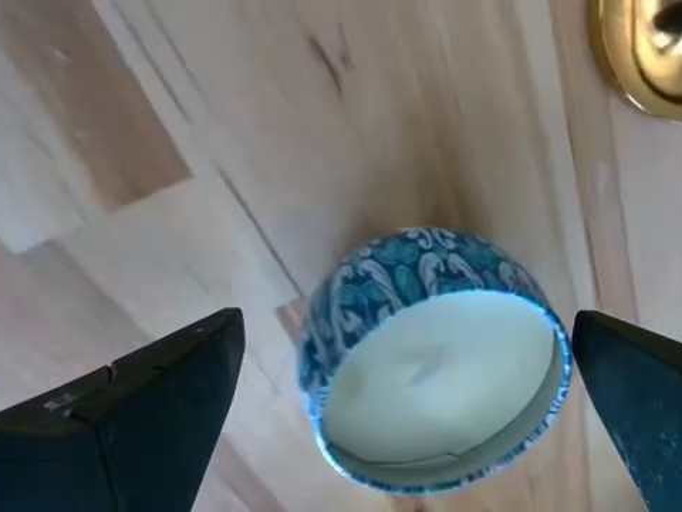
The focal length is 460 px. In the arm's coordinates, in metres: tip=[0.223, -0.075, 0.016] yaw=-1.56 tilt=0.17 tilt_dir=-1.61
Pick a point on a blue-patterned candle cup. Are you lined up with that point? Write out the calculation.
Blue-patterned candle cup: pixel (435, 361)
Going straight down, the gripper lands at: (413, 340)
Error right in the picture ≈ 0.002 m
Error up in the picture ≈ -0.001 m
Picture right, in the arm's axes = (cos(yaw), sin(yaw)) = (cos(-1.56), sin(-1.56)) = (0.011, -1.000)
Picture up, in the arm's axes = (-sin(yaw), cos(yaw)) = (1.000, 0.011)
Move = error right × picture right + error up × picture up = 0.002 × (0.011, -1.000) + (-0.001) × (1.000, 0.011) = (-0.001, -0.002) m
Goal = tip + move = (0.223, -0.075) + (-0.001, -0.002) = (0.222, -0.077) m
Length of the move = √((-0.001)² + (-0.002)²) = 0.002 m
Lined up (within 0.02 m)? 0.002 < 0.02, so yes
